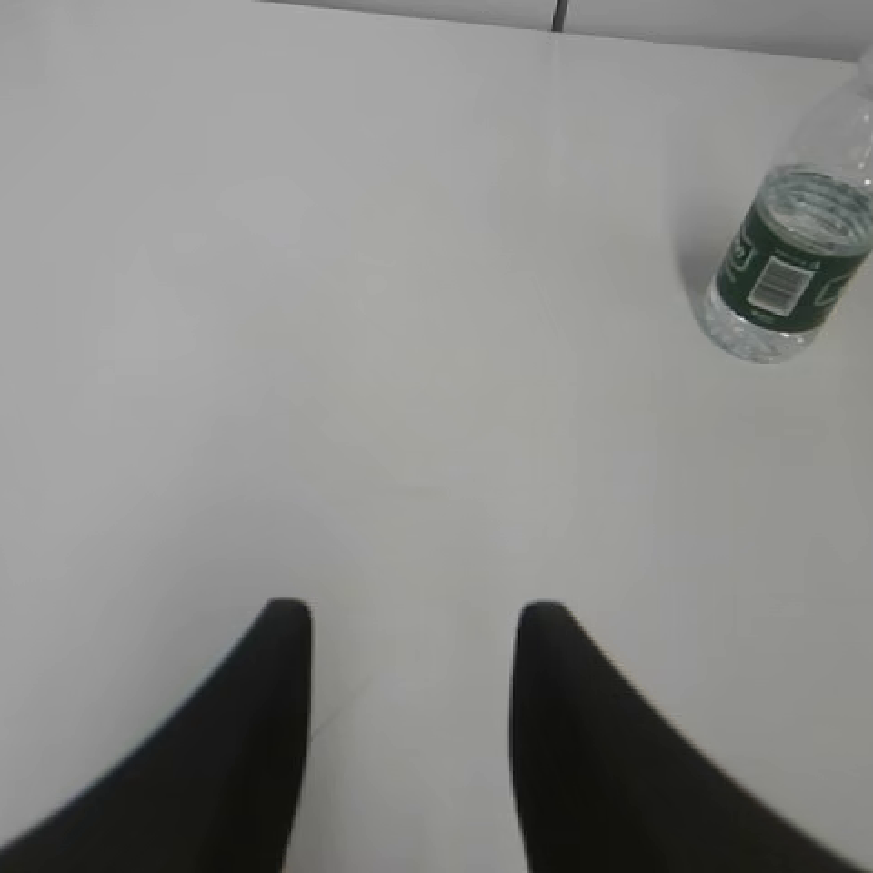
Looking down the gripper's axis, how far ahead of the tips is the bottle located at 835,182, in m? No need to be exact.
Around 0.31 meters forward.

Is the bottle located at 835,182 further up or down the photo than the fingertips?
The bottle located at 835,182 is further up in the photo.

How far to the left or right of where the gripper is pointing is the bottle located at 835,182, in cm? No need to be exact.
18 centimeters to the right, approximately.

